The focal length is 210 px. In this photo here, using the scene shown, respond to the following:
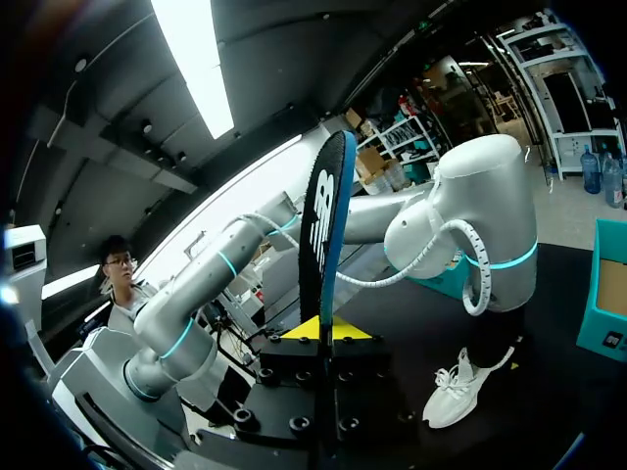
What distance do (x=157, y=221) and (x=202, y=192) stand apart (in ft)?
4.662

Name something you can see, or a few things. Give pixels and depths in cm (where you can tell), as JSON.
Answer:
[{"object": "shoe", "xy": [458, 387], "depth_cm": 27.1}, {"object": "insole", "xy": [326, 216]}]

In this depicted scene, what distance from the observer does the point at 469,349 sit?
15.12 inches

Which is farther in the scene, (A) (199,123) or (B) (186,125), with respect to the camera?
(A) (199,123)

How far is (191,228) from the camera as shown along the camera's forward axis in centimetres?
404.6

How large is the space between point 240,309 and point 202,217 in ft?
10.305

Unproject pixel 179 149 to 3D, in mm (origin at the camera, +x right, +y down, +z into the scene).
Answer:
(-2671, -1664, 2749)

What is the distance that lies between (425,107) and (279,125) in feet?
11.118

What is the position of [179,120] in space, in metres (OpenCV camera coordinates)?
(-2.216, -1.808, 2.099)

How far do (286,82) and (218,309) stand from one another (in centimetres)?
409.9

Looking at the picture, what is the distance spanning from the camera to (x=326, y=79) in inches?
138.43

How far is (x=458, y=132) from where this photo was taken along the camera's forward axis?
275.8 centimetres

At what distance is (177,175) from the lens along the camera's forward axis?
2.900 m

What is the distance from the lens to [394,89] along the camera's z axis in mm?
2472

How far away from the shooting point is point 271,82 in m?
2.845

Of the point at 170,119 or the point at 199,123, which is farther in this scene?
the point at 199,123

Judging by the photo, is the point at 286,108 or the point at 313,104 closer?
the point at 286,108

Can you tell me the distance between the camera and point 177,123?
211.9cm
